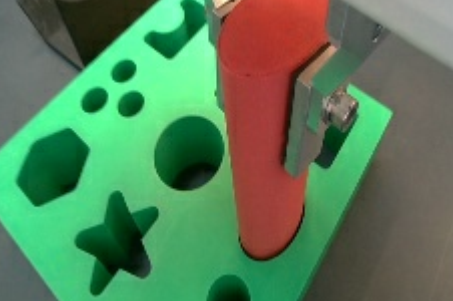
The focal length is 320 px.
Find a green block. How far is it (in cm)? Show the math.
Location: (101, 193)
Edge pixels: (32, 121), (304, 291)
Span in pixels = √((304 − 32)² + (291 − 121)²) = 321 px
Actual span ≈ 23.0 cm
Distance = focal length × actual span ÷ span in pixels = 320 × 23.0 ÷ 321 = 22.9 cm
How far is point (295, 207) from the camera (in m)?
0.178
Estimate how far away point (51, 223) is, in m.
0.211
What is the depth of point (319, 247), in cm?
20.0
